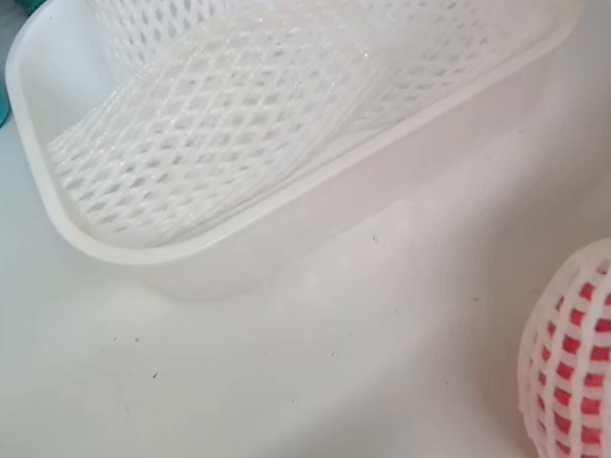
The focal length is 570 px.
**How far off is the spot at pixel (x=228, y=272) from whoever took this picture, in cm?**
I'd estimate 24.0 centimeters.

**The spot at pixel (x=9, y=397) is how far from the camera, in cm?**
I'd estimate 27.1 centimeters.

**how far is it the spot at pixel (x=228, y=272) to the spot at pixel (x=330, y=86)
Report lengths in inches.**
About 3.2 inches, straight-line.

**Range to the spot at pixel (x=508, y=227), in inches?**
Its depth is about 10.0 inches.

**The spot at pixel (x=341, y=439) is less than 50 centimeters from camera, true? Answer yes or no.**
Yes

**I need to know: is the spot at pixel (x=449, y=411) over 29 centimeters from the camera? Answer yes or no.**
No

